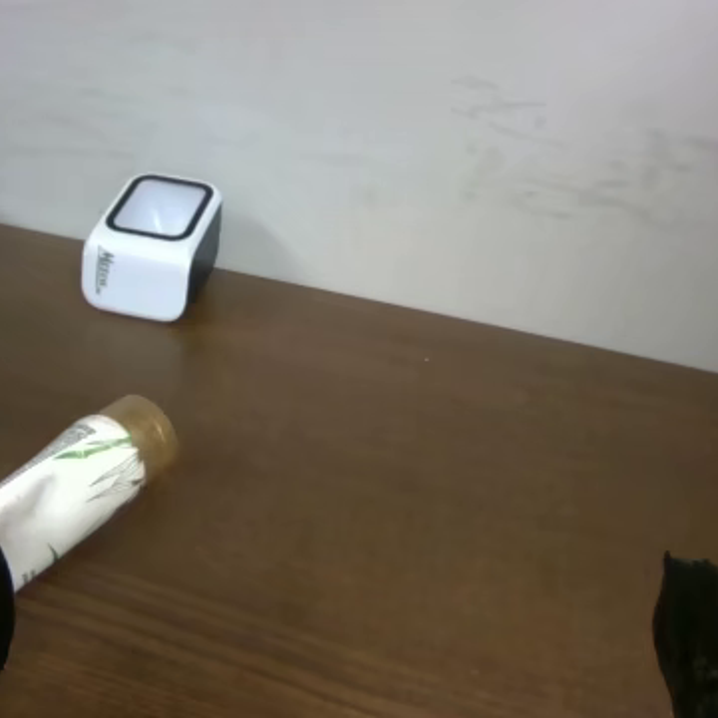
To approach the white tube near (46,507), should a gripper at the image's centre head right or left in the picture?

left

Which way should the camera pan to bring the white tube near (46,507) to the middle of the frame: left or right?

left

